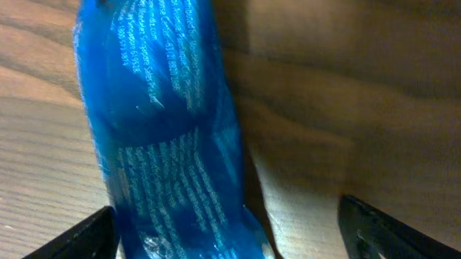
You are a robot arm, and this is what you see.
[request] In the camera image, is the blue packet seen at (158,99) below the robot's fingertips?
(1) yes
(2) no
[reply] (2) no
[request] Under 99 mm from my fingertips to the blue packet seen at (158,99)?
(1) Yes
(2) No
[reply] (1) Yes
